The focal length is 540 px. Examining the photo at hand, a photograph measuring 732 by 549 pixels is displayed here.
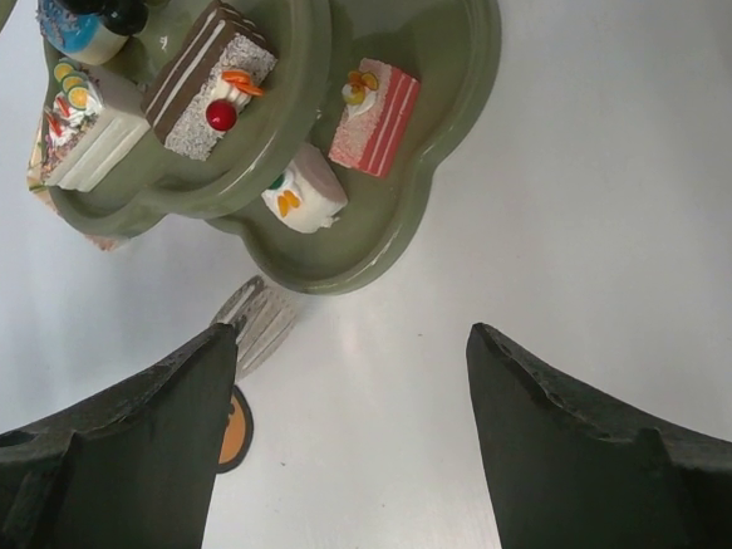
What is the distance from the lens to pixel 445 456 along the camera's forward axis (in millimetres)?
331

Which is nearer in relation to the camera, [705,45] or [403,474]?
[705,45]

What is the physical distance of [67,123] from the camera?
27.2cm

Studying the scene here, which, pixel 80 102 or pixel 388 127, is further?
pixel 388 127

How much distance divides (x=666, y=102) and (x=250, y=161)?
8.13 inches

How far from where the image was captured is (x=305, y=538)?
390 millimetres

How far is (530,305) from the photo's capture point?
1.000ft

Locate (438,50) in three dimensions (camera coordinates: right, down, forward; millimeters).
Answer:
(44, -135, 326)

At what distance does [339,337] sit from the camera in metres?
0.378

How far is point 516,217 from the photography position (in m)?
0.310

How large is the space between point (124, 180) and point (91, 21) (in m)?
0.082

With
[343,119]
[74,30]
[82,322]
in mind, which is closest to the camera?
[74,30]

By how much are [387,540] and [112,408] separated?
1.021ft

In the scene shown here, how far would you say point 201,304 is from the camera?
1.503 feet

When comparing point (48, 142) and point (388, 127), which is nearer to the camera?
point (48, 142)

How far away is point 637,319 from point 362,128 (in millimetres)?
186

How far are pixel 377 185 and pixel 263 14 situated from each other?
0.140m

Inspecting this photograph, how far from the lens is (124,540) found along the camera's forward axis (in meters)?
0.076

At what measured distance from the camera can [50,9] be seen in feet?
0.935

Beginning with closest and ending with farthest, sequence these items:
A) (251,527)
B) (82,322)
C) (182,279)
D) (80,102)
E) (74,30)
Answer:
(80,102)
(74,30)
(251,527)
(182,279)
(82,322)

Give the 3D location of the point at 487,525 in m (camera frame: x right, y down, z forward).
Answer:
(0.071, 0.146, 0.315)

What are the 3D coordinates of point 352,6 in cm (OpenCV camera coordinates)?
(-1.0, -18.5, 37.2)

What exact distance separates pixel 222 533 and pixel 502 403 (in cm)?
40.0
